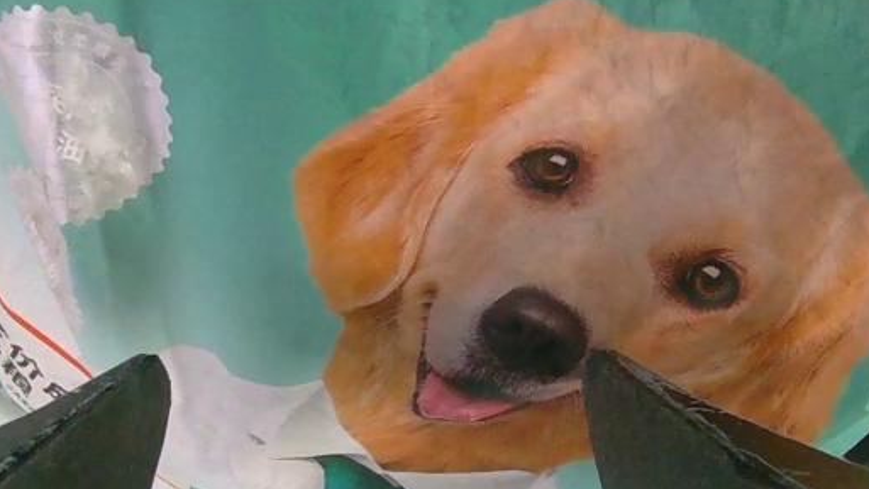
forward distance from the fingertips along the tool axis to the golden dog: 0.008 metres
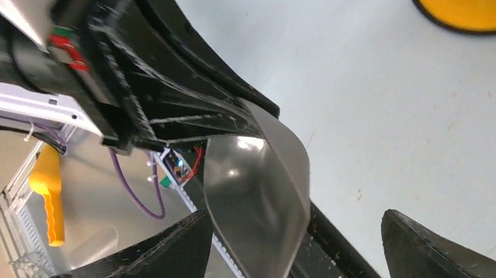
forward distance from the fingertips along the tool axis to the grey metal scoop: 0.073 metres
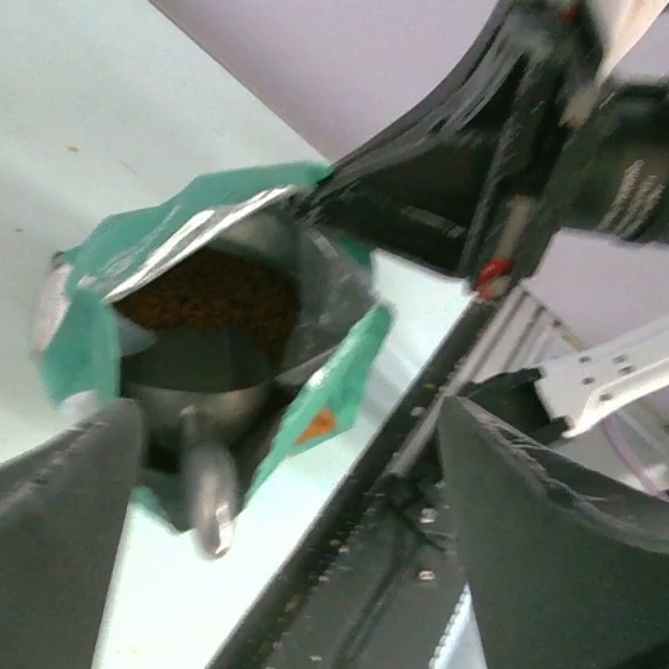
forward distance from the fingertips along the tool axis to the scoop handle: 0.019 metres
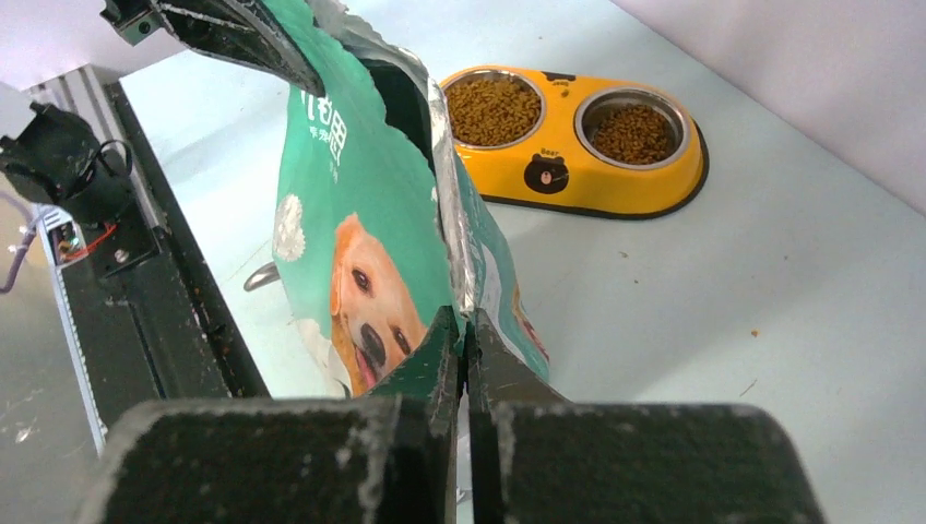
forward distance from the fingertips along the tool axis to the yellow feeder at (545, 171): 0.342 metres
